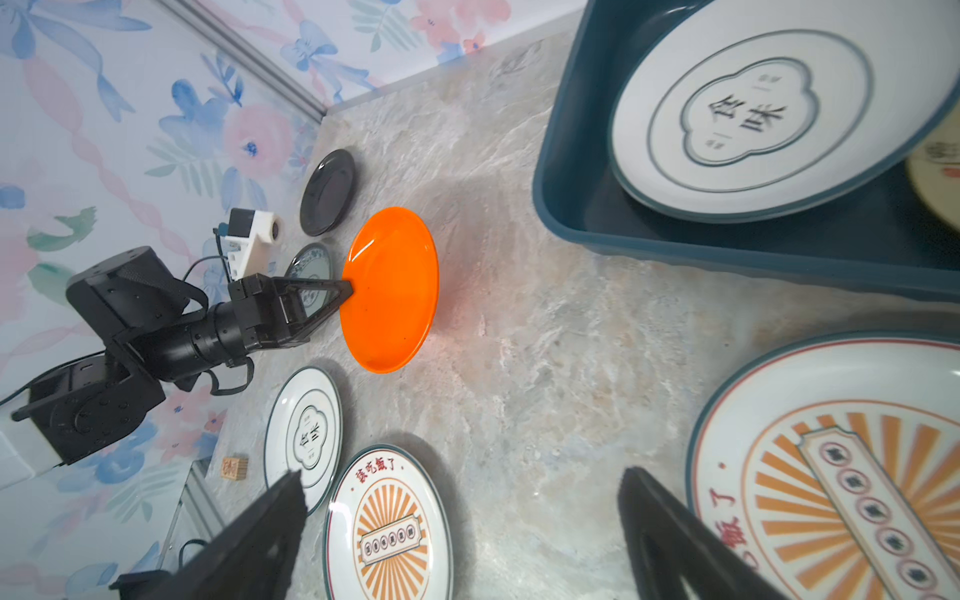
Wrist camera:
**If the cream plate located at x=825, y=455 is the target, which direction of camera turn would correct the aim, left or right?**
Right

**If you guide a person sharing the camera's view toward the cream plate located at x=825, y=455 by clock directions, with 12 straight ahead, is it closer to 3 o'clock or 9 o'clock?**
3 o'clock

